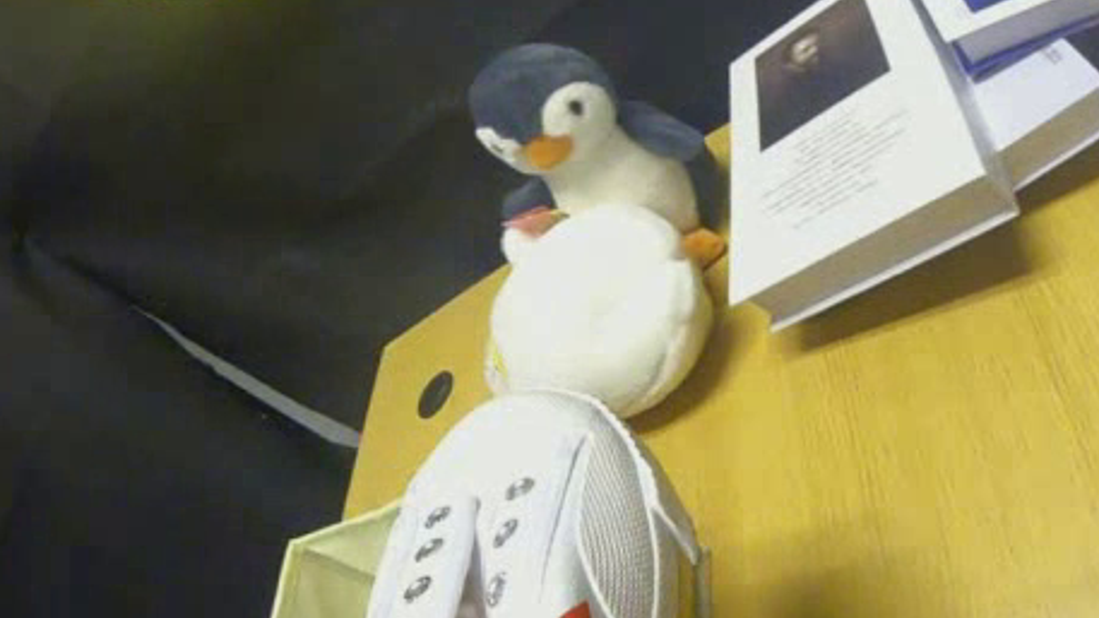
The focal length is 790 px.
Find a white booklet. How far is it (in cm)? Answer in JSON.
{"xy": [866, 159], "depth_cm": 38.1}
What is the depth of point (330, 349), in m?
1.085
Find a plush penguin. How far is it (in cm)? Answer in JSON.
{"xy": [600, 147], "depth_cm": 51.6}
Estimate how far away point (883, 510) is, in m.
0.375
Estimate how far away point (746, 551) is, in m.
0.428
